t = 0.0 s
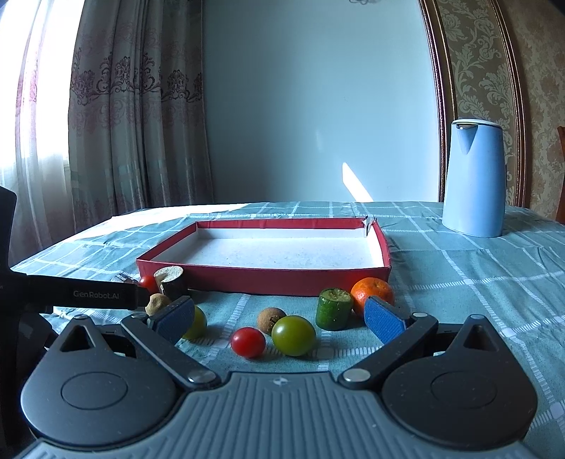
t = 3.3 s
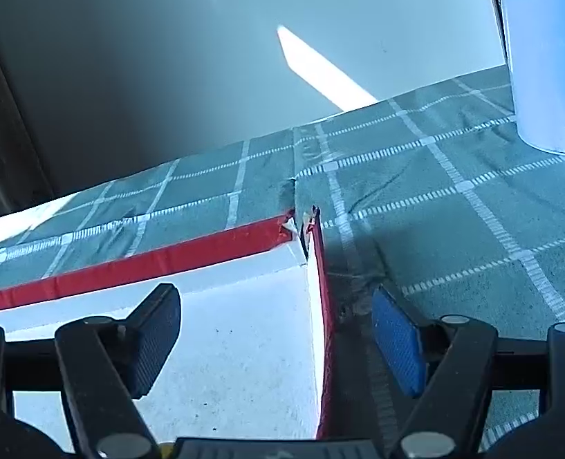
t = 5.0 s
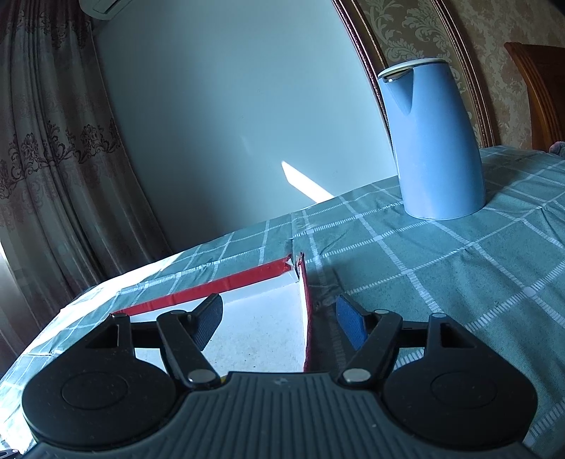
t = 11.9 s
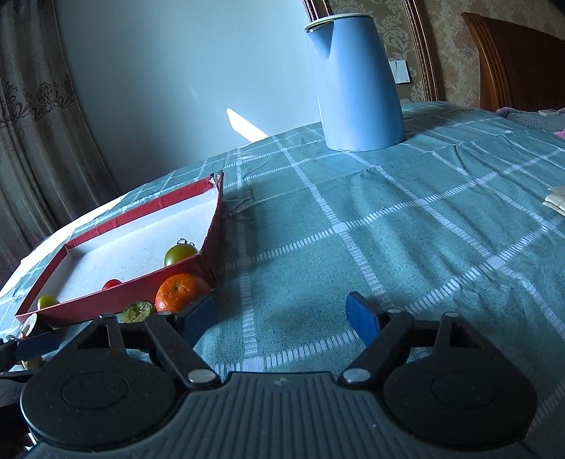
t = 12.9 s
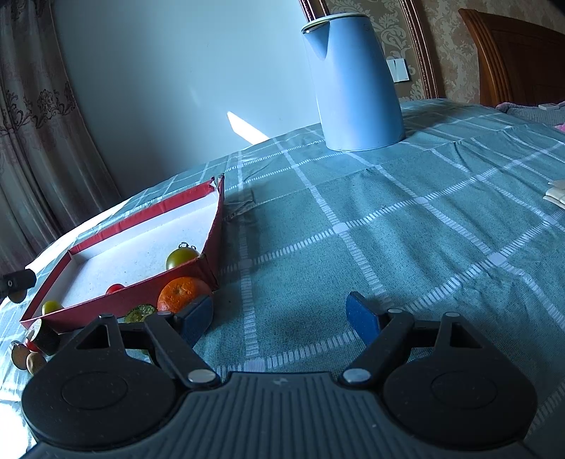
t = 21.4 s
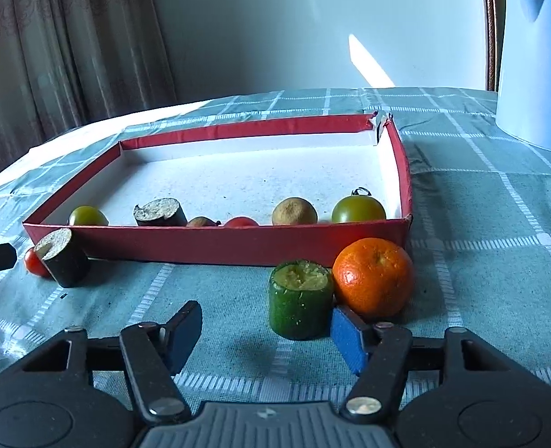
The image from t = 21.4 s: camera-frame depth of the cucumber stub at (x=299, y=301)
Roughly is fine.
Roughly 15 centimeters.
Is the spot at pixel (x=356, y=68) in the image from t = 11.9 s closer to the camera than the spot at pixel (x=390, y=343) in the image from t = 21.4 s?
No.
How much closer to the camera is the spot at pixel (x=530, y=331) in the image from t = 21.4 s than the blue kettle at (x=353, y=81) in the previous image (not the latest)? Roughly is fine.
20 centimeters.
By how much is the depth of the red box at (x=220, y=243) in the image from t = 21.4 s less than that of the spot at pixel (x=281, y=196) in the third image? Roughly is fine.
89 centimeters.
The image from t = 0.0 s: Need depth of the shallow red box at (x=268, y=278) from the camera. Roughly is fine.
Roughly 27 centimeters.
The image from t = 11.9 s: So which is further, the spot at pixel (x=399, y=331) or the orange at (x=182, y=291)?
The orange at (x=182, y=291).
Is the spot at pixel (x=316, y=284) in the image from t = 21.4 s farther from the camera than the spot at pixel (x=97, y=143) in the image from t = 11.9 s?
No.
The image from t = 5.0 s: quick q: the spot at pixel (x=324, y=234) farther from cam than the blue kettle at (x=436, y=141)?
Yes.
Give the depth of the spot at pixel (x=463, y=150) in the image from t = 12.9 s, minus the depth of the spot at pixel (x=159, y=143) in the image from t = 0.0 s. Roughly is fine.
-79 centimeters.
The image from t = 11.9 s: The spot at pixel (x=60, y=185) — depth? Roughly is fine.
Roughly 86 centimeters.
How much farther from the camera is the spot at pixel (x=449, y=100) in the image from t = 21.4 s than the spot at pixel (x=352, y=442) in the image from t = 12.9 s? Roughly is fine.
44 centimeters.
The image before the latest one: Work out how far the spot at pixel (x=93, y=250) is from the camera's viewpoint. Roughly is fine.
Roughly 36 centimeters.
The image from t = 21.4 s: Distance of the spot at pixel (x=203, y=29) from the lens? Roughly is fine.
Roughly 110 centimeters.
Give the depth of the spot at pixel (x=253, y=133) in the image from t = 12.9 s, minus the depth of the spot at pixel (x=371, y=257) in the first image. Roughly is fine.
68 centimeters.
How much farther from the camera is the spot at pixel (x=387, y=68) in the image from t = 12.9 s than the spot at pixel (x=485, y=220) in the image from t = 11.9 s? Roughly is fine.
15 centimeters.
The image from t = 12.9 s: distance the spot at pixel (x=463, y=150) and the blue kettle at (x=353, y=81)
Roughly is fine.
Roughly 19 centimeters.
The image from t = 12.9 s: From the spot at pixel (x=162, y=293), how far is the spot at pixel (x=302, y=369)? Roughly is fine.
Roughly 11 centimeters.
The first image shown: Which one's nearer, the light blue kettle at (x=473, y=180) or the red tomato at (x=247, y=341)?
The red tomato.
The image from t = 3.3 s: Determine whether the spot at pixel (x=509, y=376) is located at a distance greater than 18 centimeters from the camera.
No.
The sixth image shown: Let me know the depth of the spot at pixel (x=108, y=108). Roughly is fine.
Roughly 101 centimeters.
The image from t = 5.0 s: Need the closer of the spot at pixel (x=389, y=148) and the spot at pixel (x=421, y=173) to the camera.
The spot at pixel (x=421, y=173).
